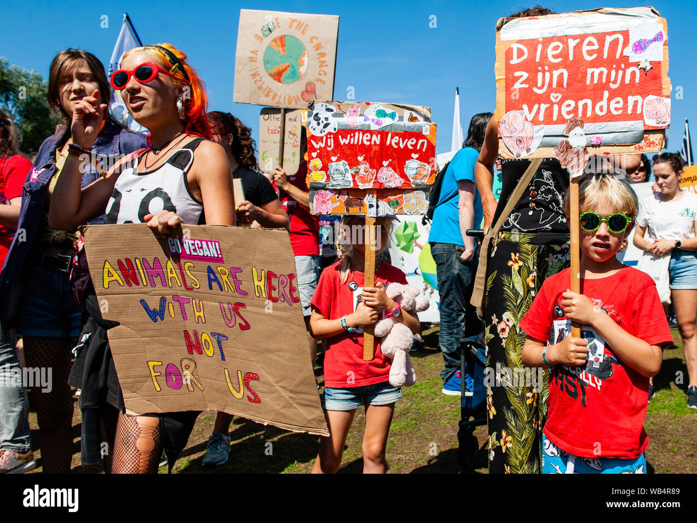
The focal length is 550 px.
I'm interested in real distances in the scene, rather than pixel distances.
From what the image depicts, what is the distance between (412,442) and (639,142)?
2678mm

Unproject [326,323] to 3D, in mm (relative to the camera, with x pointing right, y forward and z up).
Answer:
(-108, 2749, -309)

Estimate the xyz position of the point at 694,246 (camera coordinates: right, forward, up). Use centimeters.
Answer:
(309, 493, 14)

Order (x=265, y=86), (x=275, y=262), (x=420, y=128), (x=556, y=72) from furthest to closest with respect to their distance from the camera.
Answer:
1. (x=265, y=86)
2. (x=420, y=128)
3. (x=556, y=72)
4. (x=275, y=262)

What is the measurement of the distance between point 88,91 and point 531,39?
2090 mm

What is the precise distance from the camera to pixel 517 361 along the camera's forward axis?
2.44 meters

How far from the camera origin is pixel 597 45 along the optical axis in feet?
7.47

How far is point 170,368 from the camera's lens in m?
2.10

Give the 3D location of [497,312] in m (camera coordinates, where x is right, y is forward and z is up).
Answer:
(0.68, 2.51, -0.23)

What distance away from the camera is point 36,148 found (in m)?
28.0

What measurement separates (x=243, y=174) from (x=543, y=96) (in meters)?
2.46

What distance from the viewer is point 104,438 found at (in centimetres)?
278

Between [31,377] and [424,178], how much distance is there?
90.5 inches

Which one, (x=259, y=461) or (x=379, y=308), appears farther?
(x=259, y=461)

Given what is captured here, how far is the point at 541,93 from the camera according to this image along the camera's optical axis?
2353 millimetres

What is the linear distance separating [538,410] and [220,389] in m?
1.39

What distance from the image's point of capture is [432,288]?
7.93 meters

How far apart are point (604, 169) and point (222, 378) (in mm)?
1762

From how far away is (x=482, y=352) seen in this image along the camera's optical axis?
3.44 m

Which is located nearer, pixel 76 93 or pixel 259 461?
pixel 76 93

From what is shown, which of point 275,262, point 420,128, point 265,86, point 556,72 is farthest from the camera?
point 265,86

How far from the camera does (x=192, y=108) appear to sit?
7.61ft
